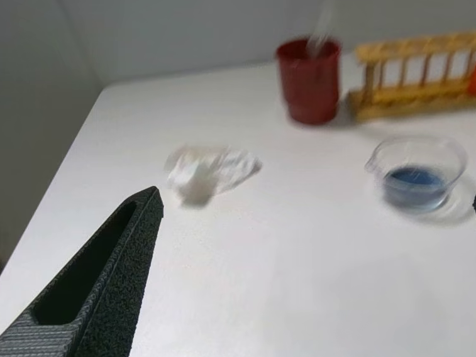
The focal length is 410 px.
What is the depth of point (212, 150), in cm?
47.7
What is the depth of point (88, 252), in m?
0.091
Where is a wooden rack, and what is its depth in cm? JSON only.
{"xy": [386, 98], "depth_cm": 53.0}
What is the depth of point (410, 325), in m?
0.311
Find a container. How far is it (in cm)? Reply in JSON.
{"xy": [417, 163], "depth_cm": 45.3}
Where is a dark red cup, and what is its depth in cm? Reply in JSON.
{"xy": [308, 75], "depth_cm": 47.6}
